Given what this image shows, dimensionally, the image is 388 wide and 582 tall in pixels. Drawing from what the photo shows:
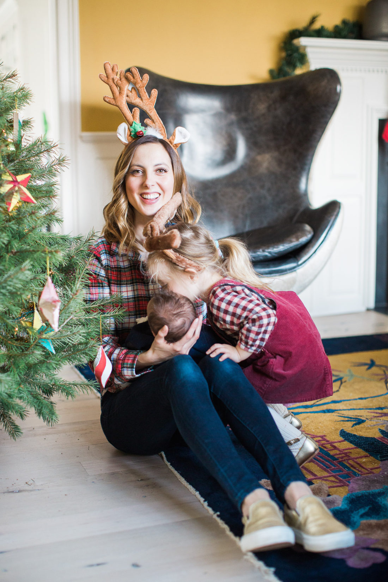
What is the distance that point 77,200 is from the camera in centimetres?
301

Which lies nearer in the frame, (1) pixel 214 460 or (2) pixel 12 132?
(1) pixel 214 460

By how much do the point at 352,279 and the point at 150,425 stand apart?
2.63 meters

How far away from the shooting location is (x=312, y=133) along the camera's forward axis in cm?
269

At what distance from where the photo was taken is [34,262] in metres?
1.20

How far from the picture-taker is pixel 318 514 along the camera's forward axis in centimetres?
97

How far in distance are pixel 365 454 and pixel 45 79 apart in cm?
258

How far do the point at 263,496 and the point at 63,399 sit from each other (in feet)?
4.02

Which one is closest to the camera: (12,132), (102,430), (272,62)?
(12,132)

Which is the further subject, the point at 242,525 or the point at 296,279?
the point at 296,279

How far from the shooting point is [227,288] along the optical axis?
4.15 feet

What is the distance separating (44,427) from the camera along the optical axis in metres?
1.72

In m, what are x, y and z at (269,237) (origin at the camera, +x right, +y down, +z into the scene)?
(0.35, -0.24, 2.37)

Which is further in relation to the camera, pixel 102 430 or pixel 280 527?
pixel 102 430

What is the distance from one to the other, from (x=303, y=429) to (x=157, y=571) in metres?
0.80

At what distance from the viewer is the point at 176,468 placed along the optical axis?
4.56 feet

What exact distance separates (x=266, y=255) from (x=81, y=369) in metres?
1.00

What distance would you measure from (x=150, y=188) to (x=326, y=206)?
126 centimetres

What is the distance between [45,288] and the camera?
3.59 feet

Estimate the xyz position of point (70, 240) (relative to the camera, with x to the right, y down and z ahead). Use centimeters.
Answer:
(-36, -14, 147)

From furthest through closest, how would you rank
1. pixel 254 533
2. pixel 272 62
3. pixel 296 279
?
1. pixel 272 62
2. pixel 296 279
3. pixel 254 533

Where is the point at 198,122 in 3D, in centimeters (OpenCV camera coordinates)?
(2, -91, 275)

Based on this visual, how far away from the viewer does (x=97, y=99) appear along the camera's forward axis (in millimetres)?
2951
